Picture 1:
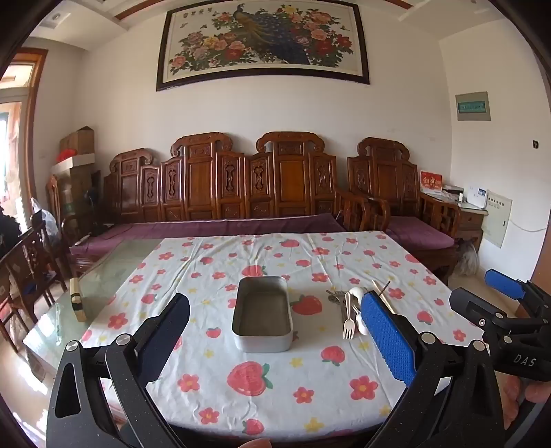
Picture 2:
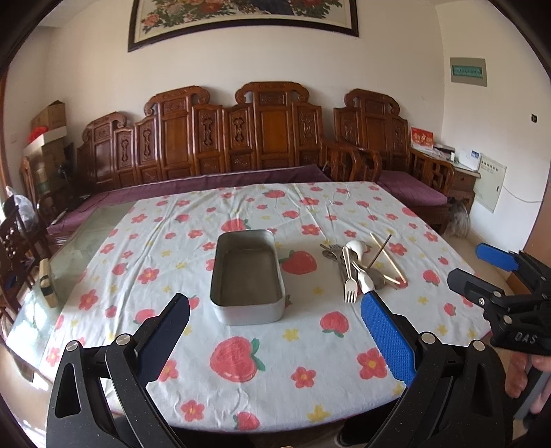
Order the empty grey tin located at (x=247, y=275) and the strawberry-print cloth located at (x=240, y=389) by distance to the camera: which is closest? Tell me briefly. The strawberry-print cloth is the nearer one.
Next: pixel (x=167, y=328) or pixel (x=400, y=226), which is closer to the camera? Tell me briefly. That would be pixel (x=167, y=328).
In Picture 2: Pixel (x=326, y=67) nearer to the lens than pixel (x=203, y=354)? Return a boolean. False
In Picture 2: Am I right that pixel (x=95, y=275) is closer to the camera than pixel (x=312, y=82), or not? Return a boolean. True
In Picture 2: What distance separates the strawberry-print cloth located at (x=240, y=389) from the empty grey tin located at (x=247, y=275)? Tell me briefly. roughly 23 cm
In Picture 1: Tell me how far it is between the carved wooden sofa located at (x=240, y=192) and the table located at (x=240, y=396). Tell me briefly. Approximately 141 cm.
